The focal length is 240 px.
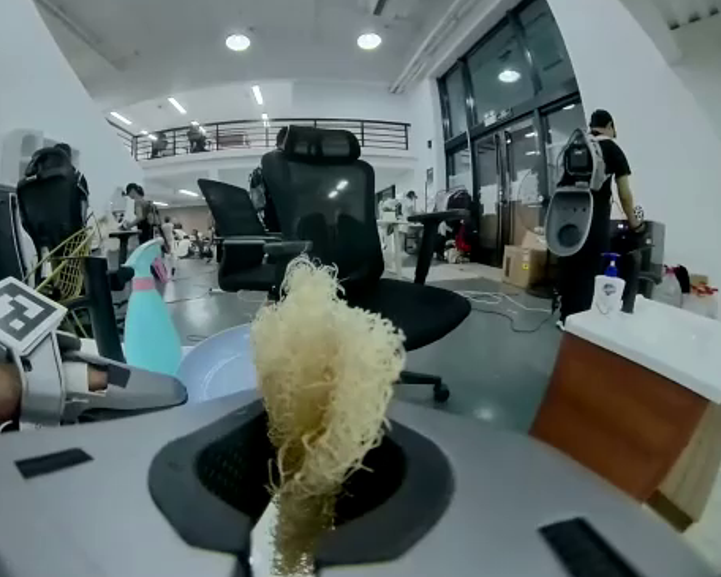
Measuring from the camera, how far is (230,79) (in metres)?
3.838

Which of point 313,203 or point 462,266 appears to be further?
point 462,266

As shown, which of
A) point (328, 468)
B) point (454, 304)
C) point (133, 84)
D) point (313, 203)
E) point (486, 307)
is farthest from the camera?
point (133, 84)

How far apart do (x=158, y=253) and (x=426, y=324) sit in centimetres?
59.1

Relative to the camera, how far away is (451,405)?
2.946 ft

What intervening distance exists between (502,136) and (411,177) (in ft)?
8.137

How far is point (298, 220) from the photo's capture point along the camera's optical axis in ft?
2.779

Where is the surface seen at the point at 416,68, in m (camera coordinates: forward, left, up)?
(4.079, -1.449, 4.707)

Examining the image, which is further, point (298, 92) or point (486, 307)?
point (298, 92)

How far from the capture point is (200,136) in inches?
171.35

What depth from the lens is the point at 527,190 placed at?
122.14 inches

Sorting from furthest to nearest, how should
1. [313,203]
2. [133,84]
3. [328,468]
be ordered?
[133,84], [313,203], [328,468]

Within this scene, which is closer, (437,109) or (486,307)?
(486,307)

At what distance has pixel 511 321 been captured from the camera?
1705mm

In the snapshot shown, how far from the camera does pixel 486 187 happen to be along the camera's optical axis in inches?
151.64

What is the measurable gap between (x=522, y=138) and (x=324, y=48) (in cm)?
442.9

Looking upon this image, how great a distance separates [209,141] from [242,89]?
1.545m

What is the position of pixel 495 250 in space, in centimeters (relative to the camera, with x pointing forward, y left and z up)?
(385.1, -228.0, 59.9)

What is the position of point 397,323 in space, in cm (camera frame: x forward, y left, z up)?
(62.3, -9.6, -8.9)

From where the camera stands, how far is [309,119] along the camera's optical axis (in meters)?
4.766

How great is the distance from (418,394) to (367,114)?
240.99 inches

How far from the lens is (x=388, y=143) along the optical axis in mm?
5269

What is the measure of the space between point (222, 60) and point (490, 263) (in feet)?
23.380
